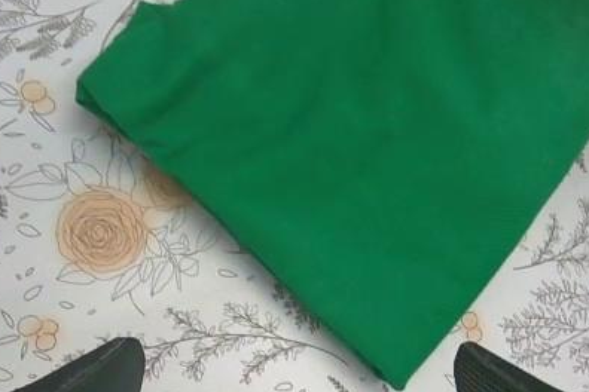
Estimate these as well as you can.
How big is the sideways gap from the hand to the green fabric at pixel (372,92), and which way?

right: 3.7 cm

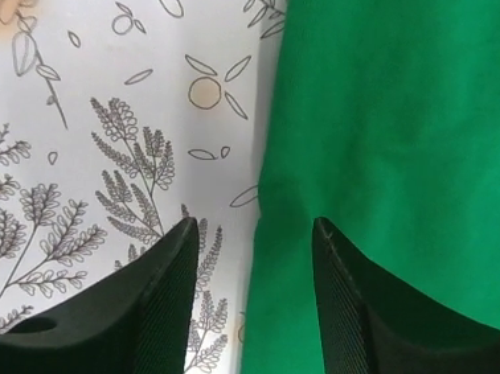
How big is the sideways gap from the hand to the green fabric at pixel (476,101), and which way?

right: 6.2 cm

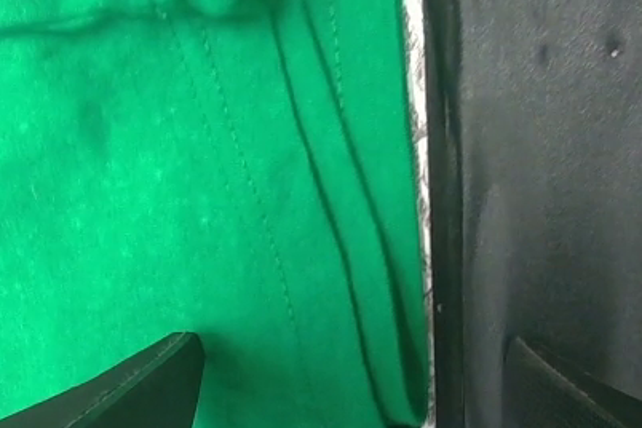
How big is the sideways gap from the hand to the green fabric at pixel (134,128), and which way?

left: 4.9 cm

